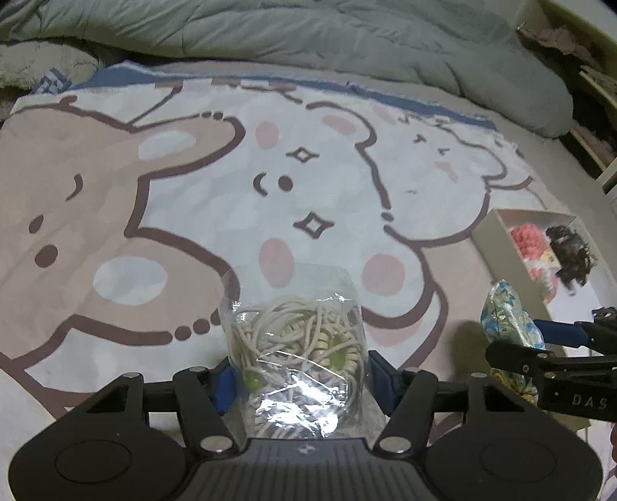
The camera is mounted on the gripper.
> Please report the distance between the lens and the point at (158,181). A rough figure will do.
0.26 m or so.
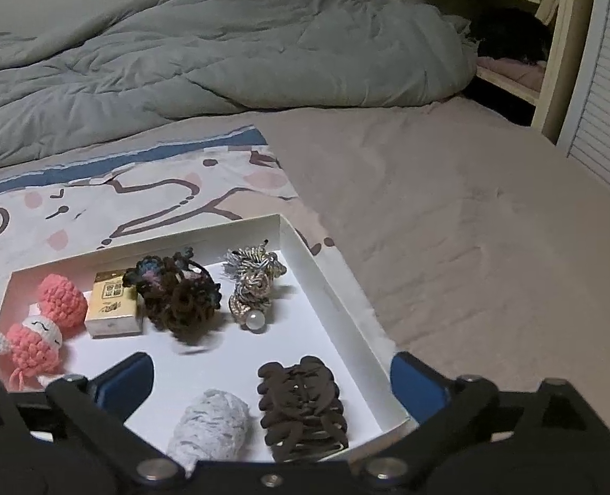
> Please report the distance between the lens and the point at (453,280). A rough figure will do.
0.46 m or so.
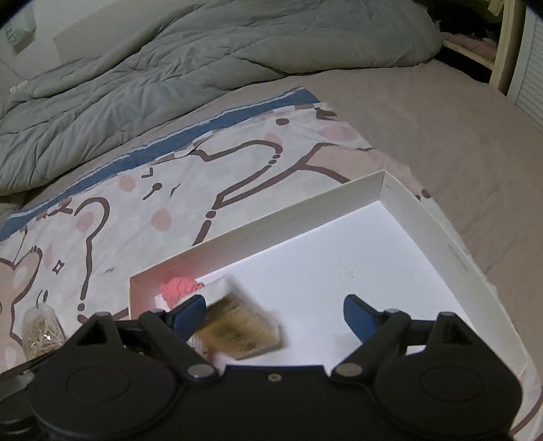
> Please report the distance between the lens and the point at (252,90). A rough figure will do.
0.55 m or so.
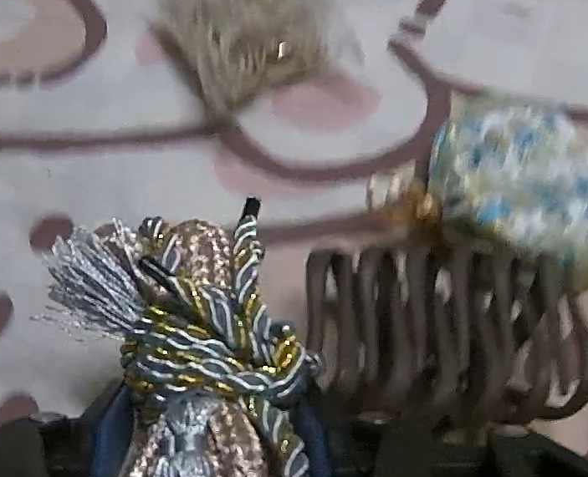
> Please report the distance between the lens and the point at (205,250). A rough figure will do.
0.14 m or so.
